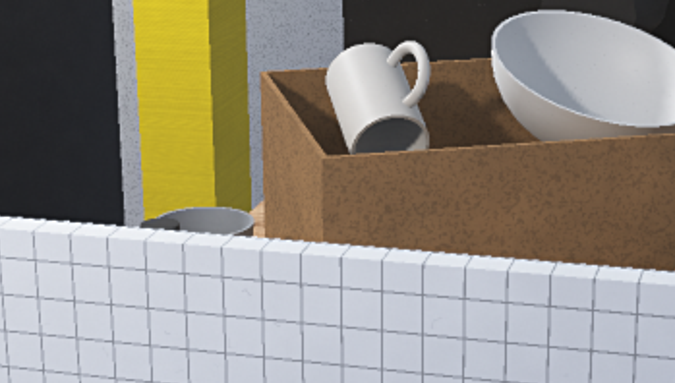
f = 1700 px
what is distance of the mug at column 378, row 95 to the camera
Answer:
1.43 m
How far does the camera sit from the bowl at column 590, row 78?
Answer:
1.54 m
Estimate depth: the point at column 364, row 78.
Answer:
1.45 m
The bowl at column 590, row 78 and the mug at column 378, row 95: distance?
Answer:
0.22 m
Compare the depth of the point at column 457, row 240 and the point at column 306, row 105; which is closer to the camera?
Answer:
the point at column 457, row 240
How far does the camera sit from the point at column 579, row 244?
Answer:
1.34 m
Would you say the point at column 480, row 95 is behind the point at column 559, row 269, depth-wise, from the camera's view? (yes/no)
Answer:
yes
